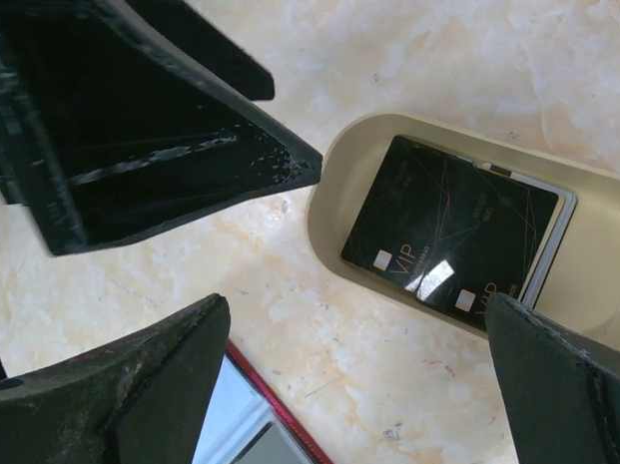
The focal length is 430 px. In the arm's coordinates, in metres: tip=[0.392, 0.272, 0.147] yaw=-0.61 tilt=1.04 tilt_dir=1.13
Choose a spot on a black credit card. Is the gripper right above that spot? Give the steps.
Black credit card: at (448, 232)
Where the gripper would land: (407, 304)
Gap right in the image: about 0.023 m
Gap up in the image: about 0.042 m
Image right, in the arm's axes = (cos(yaw), sin(yaw)) = (cos(-0.61), sin(-0.61)) = (0.820, -0.573)
Image up, in the arm's axes = (-sin(yaw), cos(yaw)) = (0.573, 0.820)
Move = gap right * image right + gap up * image up = 0.023 * (0.820, -0.573) + 0.042 * (0.573, 0.820) = (0.043, 0.021) m
Target = tip + move = (0.392, 0.272) + (0.043, 0.021) = (0.435, 0.293) m
Distance to move = sqrt(0.043^2 + 0.021^2) = 0.048 m
Lined up (within 0.02 m)? 0.048 >= 0.02, so no
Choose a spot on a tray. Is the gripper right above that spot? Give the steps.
Tray: at (607, 289)
Where the gripper would land: (407, 304)
Gap right in the image: about 0.109 m
Gap up in the image: about 0.008 m
Image right, in the arm's axes = (cos(yaw), sin(yaw)) = (cos(-0.61), sin(-0.61)) = (0.820, -0.573)
Image up, in the arm's axes = (-sin(yaw), cos(yaw)) = (0.573, 0.820)
Move = gap right * image right + gap up * image up = 0.109 * (0.820, -0.573) + 0.008 * (0.573, 0.820) = (0.094, -0.056) m
Target = tip + move = (0.392, 0.272) + (0.094, -0.056) = (0.486, 0.216) m
Distance to move = sqrt(0.094^2 + (-0.056)^2) = 0.109 m
Lined up (within 0.02 m)? 0.109 >= 0.02, so no
